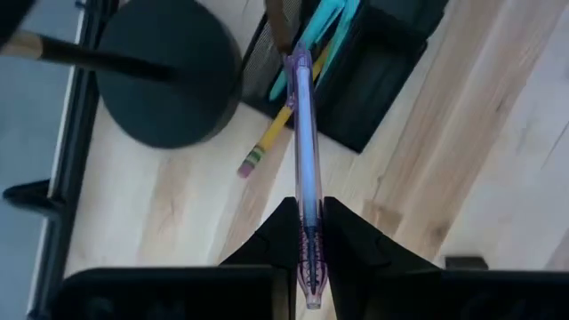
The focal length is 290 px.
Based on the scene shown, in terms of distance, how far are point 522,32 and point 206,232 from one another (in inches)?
13.99

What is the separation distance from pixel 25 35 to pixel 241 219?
0.743 feet

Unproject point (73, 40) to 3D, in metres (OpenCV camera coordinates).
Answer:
(-0.229, -0.132, 0.305)

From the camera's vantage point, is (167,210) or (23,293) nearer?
(167,210)

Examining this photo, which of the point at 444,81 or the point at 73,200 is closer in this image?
the point at 444,81

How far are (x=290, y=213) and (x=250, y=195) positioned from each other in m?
0.223

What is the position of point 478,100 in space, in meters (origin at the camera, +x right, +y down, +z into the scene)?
(0.171, -0.055, 0.253)

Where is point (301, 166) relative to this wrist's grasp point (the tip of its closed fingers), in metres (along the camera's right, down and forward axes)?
(-0.004, -0.018, 0.003)

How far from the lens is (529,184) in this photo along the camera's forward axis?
255 millimetres

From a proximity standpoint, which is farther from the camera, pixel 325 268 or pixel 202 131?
pixel 202 131

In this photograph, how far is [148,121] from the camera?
0.953ft

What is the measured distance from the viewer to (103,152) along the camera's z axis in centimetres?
33.5

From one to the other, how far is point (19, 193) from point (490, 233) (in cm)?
51.3

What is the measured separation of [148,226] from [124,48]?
0.197m

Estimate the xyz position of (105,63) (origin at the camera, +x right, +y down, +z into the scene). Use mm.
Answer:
(-137, -75, 216)

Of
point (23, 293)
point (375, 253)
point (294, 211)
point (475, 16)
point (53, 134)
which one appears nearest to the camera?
point (375, 253)

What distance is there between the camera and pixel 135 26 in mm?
276

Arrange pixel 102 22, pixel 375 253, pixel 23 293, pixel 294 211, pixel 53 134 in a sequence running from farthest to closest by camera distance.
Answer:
1. pixel 23 293
2. pixel 53 134
3. pixel 102 22
4. pixel 294 211
5. pixel 375 253

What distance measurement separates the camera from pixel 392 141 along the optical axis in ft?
0.895

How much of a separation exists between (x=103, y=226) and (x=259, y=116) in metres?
0.241

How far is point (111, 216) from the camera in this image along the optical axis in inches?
13.67

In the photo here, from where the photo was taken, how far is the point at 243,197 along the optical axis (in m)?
0.311

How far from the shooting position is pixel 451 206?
0.888 feet

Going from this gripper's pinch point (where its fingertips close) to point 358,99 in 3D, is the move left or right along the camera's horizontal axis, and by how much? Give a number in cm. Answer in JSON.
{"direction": "right", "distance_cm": 5.7}

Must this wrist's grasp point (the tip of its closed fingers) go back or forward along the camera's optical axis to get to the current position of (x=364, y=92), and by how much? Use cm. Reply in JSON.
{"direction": "forward", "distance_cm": 15.6}

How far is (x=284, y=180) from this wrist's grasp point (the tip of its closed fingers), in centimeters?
19.0

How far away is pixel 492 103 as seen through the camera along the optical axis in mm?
251
